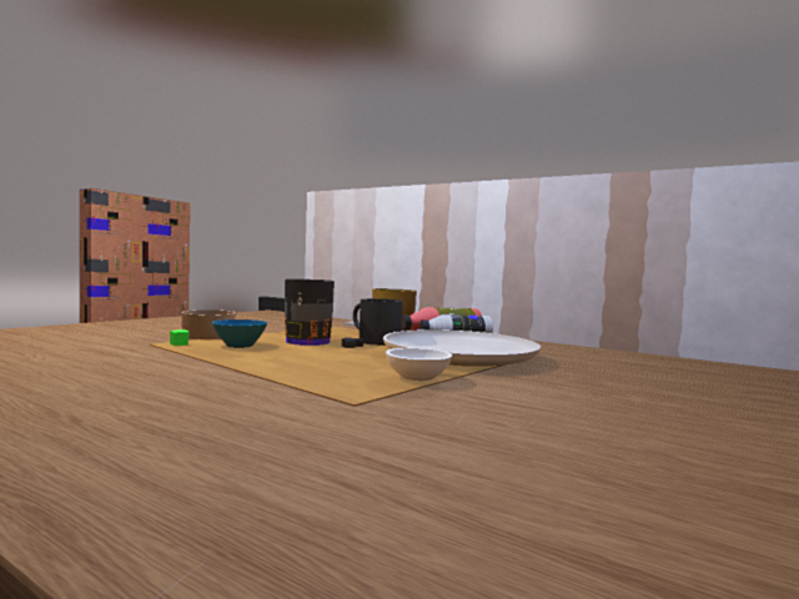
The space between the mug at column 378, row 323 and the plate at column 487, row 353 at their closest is 1cm.
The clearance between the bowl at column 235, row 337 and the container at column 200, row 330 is 4cm.
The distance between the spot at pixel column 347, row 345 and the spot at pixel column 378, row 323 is 8cm.
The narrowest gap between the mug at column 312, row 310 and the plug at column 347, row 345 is 3cm.
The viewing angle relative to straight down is 86°.
